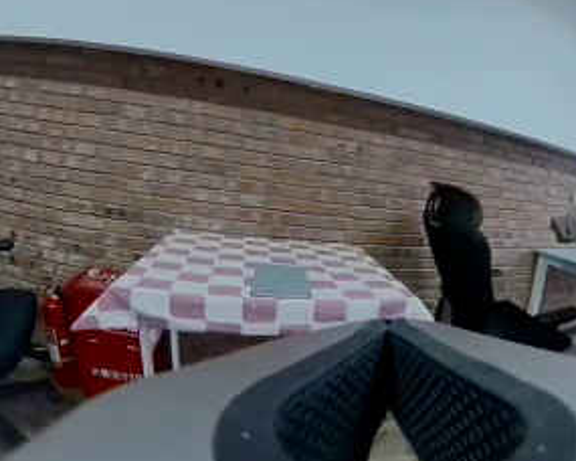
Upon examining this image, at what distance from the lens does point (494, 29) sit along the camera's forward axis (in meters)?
1.09

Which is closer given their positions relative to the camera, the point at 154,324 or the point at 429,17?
the point at 154,324

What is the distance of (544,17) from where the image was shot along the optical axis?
107.2cm

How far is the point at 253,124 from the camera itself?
125.7 cm

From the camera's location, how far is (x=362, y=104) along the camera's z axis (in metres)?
1.27

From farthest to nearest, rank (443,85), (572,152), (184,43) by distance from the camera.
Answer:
(572,152) > (443,85) > (184,43)

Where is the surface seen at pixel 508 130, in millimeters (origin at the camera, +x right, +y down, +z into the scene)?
(1102, -490, 1221)

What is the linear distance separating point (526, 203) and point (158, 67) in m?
2.07

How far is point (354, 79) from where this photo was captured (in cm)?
111.6

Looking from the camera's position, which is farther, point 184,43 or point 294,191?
point 294,191

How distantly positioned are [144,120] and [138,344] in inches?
33.86

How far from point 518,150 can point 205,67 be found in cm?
170.9

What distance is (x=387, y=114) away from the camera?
128.5 centimetres

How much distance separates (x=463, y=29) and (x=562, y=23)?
0.87 metres

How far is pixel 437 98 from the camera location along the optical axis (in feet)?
3.80

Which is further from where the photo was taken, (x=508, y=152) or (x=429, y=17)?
(x=508, y=152)

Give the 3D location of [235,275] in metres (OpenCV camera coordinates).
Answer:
(-0.150, 0.130, 0.915)

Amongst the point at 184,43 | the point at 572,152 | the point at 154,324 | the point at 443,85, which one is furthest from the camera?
the point at 572,152

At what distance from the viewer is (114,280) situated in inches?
49.89

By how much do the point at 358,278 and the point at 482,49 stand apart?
125.2 cm

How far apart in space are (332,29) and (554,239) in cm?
192.4

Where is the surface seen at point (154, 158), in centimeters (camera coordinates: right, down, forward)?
(-55.6, -27.5, 125.9)

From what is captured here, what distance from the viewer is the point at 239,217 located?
52.67 inches
